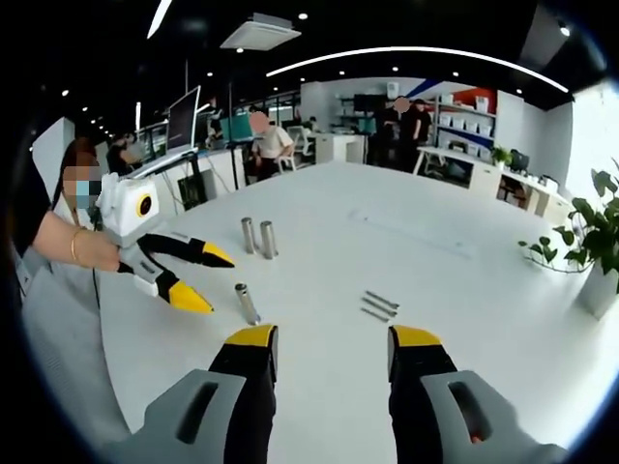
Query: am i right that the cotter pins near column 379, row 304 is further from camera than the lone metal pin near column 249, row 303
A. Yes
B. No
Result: A
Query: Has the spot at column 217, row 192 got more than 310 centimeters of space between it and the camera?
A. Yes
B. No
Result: B
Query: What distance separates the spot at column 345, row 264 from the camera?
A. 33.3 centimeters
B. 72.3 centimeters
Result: A
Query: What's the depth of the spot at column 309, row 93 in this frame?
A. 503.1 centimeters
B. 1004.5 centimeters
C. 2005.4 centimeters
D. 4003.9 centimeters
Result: A
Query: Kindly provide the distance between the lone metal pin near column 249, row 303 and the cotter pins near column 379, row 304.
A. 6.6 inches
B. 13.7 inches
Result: A
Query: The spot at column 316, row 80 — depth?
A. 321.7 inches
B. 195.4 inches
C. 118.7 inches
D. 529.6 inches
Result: B
